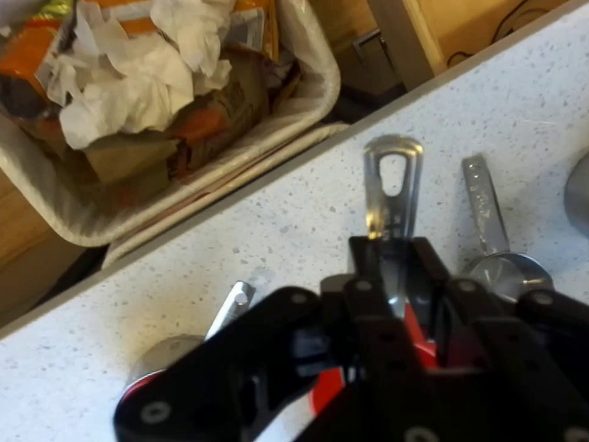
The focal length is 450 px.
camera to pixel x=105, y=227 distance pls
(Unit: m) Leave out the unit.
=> 0.542
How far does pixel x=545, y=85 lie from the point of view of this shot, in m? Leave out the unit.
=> 0.297
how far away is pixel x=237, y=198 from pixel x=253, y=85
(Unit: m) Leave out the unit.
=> 0.304
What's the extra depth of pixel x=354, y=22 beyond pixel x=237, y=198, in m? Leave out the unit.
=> 0.791
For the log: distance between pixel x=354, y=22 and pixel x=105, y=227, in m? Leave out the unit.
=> 0.841
